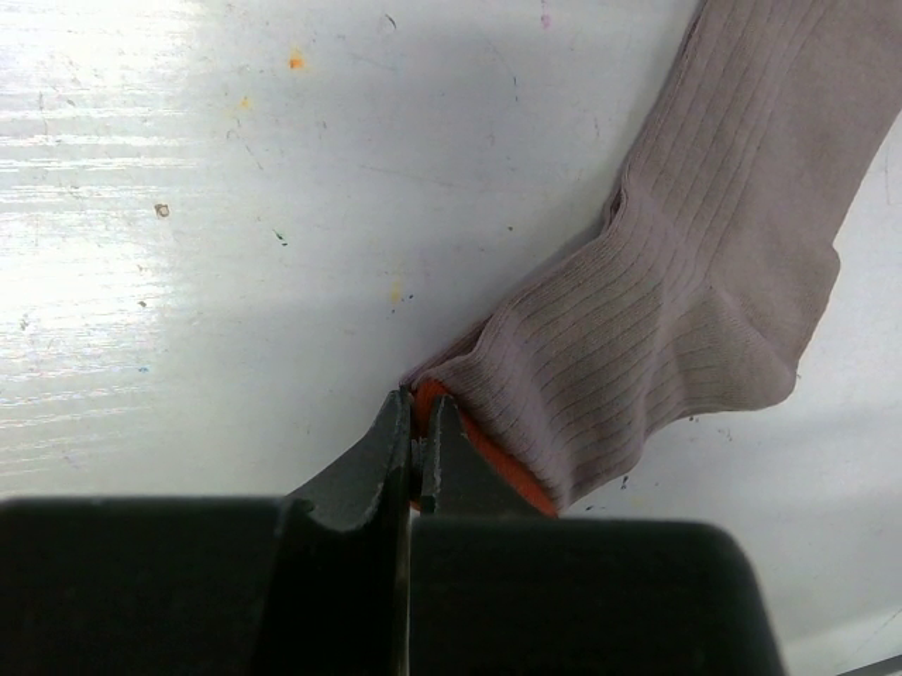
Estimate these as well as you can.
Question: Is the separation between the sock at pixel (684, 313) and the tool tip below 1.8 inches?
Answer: nope

